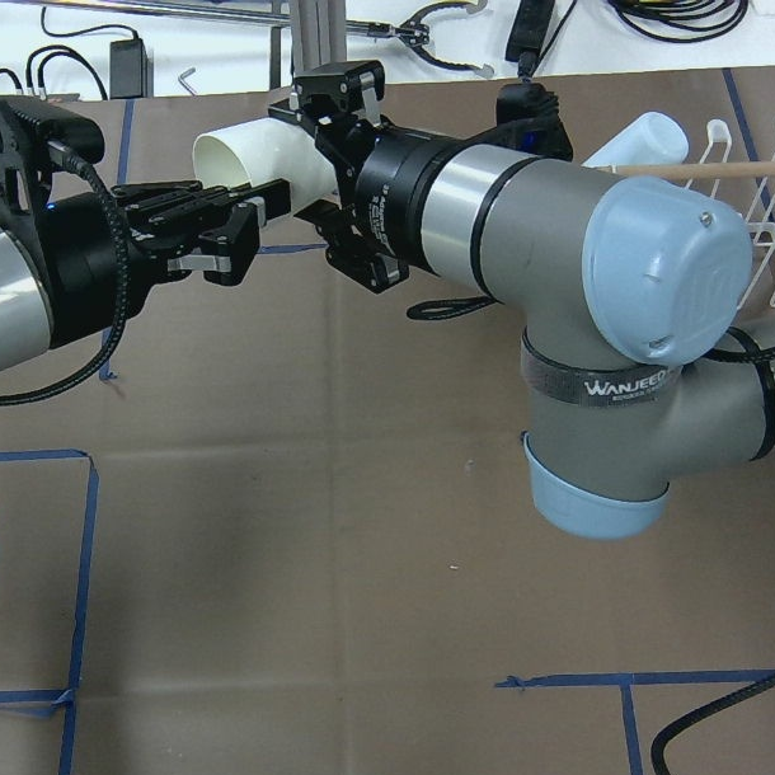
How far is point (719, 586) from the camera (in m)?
0.804
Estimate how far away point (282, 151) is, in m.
0.572
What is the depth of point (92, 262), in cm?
46.8
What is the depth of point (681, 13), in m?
1.212
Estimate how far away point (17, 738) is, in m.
0.782
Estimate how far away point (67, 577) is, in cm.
84.2
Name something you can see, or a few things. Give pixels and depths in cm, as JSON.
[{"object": "black power adapter", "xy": [131, 62], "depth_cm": 121.7}]
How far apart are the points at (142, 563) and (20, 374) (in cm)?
26.1
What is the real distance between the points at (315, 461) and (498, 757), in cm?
31.9
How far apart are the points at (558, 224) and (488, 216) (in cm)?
4.2
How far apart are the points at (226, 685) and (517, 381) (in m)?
0.414
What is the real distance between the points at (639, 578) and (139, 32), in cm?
98.2
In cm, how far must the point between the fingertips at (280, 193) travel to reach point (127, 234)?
13.6
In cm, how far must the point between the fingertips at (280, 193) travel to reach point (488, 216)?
18.6
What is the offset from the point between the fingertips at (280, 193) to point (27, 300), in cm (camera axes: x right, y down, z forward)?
-12.3, 9.2, -12.6
